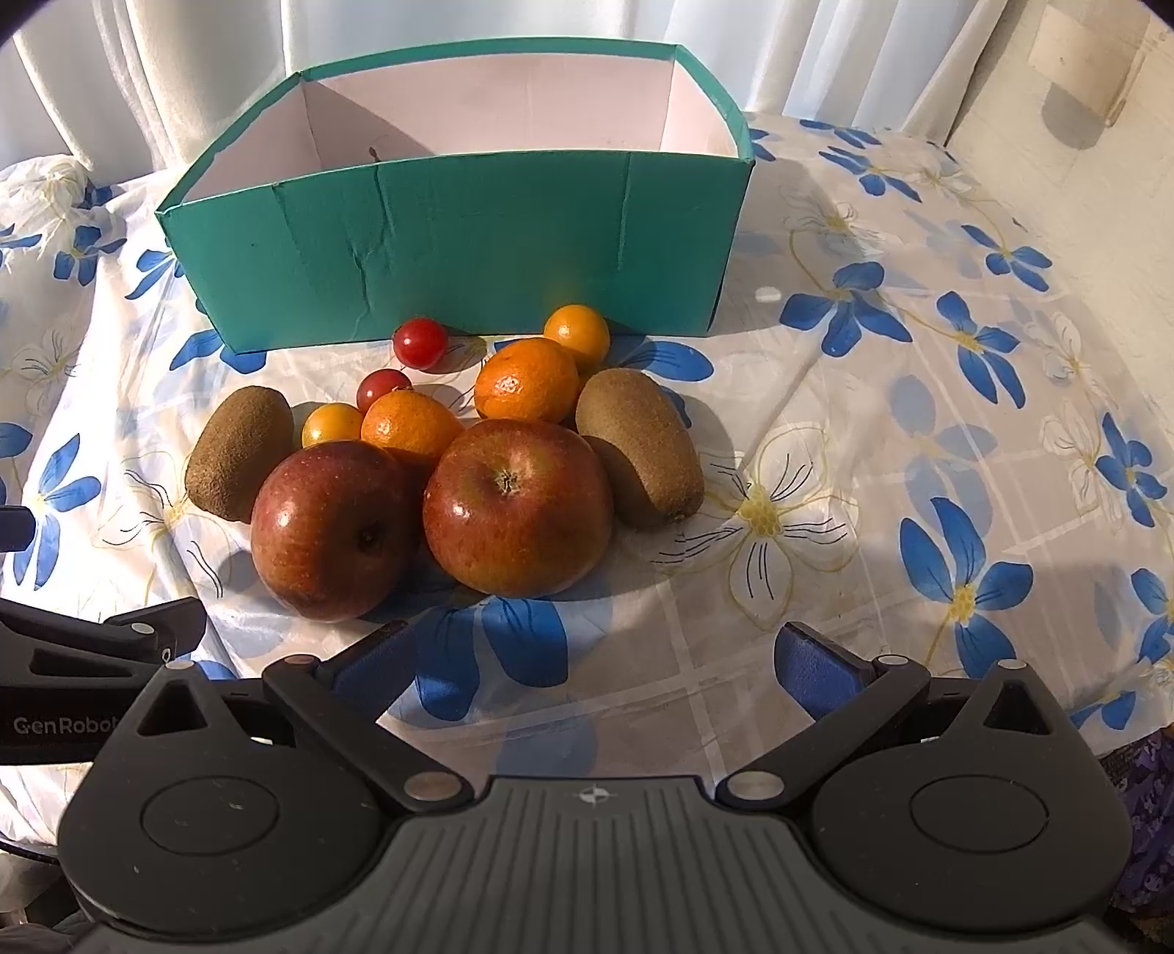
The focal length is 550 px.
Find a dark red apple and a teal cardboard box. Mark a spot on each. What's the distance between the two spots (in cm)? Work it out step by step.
Dark red apple: at (519, 494), depth ≈ 17.2 cm
Teal cardboard box: at (478, 187), depth ≈ 19.1 cm
Gap in the image plane ≈ 12.5 cm
Depth gap = 19.1 - 17.2 = 1.9 cm
Distance = √(gap in the image plane² + depth gap²) = √(12.5² + 1.9²) = 12.6 cm
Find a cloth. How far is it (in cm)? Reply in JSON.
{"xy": [939, 468], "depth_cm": 25.0}
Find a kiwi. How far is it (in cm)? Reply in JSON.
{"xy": [625, 415], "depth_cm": 21.3}
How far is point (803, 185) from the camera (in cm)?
37.5
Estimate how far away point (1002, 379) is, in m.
0.289
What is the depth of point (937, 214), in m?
0.387
